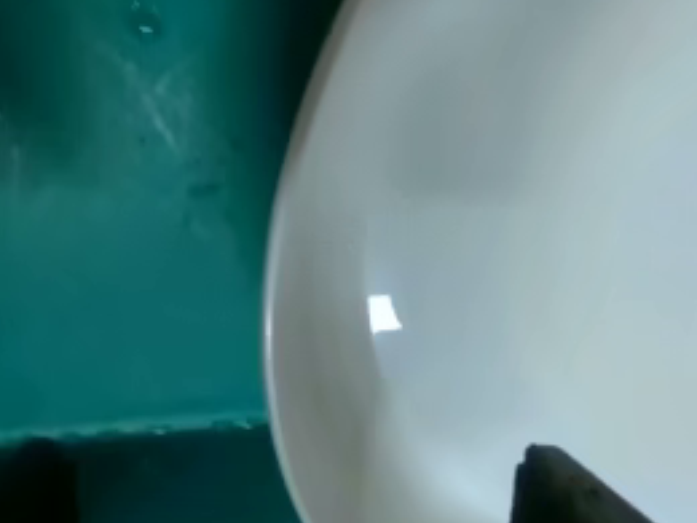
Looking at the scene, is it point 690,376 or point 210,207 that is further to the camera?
point 690,376

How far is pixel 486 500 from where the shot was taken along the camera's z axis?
147mm

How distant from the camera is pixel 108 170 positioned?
0.372 feet

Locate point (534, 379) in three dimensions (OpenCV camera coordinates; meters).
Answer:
(0.029, 0.018, 0.143)

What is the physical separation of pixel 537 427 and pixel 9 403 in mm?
85

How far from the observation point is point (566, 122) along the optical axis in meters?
0.119

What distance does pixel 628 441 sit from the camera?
0.516 feet

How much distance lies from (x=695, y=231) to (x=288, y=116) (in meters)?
0.065

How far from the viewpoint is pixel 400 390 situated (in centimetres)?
13.2

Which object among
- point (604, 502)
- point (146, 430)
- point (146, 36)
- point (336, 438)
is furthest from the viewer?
point (146, 430)

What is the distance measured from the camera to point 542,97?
116 mm

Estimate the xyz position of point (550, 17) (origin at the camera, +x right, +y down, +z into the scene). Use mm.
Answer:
(25, -31, 109)

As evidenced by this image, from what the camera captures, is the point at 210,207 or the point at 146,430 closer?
the point at 210,207

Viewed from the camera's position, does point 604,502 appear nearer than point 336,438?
Yes

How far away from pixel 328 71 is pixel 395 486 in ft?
0.211

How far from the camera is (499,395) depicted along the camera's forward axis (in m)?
0.141

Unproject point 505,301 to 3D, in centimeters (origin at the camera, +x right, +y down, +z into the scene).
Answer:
(2.3, 0.6, 13.3)

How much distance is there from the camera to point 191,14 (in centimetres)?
10.3

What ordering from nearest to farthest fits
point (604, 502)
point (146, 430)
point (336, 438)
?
point (604, 502), point (336, 438), point (146, 430)

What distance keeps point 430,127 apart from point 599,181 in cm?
2.8

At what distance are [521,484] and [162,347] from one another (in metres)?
0.061

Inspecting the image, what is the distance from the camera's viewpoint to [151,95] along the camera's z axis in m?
0.108
